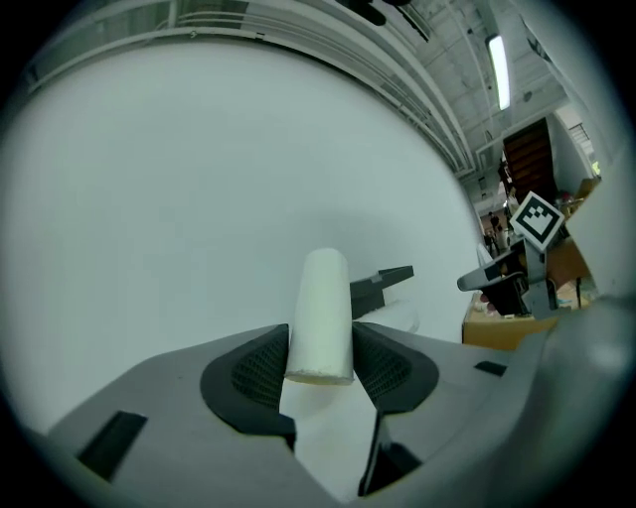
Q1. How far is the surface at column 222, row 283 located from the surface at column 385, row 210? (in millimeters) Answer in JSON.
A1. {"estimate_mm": 443}

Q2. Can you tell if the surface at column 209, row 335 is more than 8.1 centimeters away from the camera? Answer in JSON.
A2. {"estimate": true}

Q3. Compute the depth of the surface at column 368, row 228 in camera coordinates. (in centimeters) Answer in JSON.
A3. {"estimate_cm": 36.5}

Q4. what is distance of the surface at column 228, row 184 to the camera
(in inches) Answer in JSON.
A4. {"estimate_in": 9.0}

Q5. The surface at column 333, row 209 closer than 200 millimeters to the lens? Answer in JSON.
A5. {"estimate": false}

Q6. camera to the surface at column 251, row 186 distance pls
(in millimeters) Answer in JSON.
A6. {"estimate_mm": 249}

